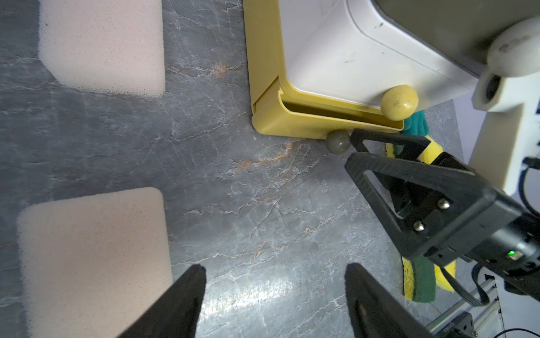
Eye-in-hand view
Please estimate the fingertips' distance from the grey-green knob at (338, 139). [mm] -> 167 mm.
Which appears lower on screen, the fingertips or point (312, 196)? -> The fingertips.
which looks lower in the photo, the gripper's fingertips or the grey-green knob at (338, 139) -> The gripper's fingertips.
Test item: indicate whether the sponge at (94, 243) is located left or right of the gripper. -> Left.
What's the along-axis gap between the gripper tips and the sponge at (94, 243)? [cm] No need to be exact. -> 3 cm.
